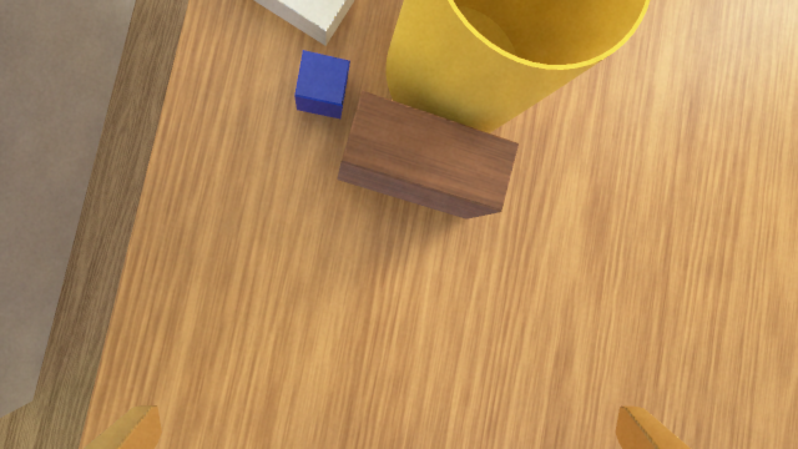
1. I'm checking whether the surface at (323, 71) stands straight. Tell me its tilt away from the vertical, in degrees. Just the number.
90
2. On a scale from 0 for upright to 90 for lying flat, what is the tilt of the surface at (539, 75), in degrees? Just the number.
0
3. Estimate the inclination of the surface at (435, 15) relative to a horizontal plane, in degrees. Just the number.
90
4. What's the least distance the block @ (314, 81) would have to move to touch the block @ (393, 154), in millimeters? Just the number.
8
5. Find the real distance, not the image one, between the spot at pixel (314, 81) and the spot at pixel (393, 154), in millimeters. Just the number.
69
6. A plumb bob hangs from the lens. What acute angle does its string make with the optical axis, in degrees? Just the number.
10
